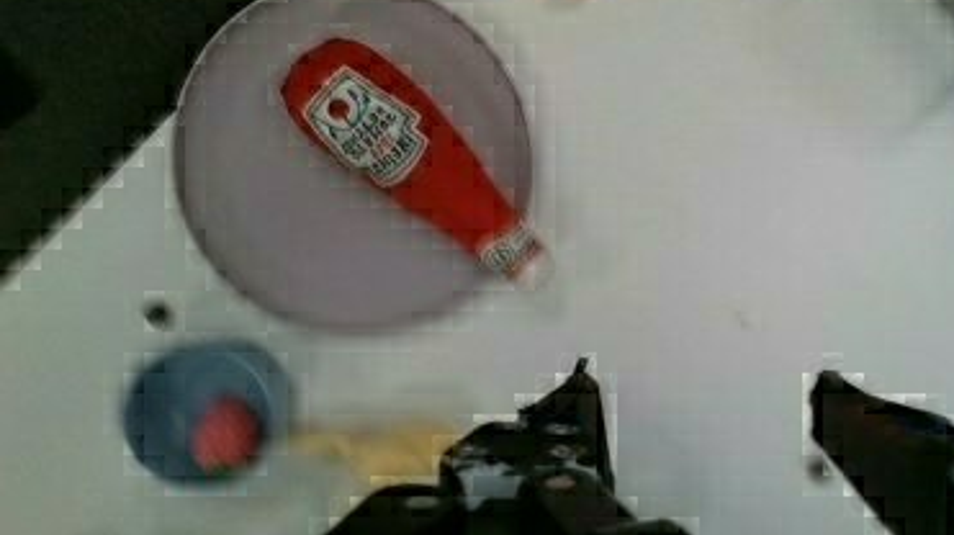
What's the camera's distance to the plate? (in centimeters) Digits only.
56.2

The ketchup: how wide? (in centimeters) Digits only.
6.4

How much does the ketchup measure along its longest side? (in centimeters) Digits only.
21.8

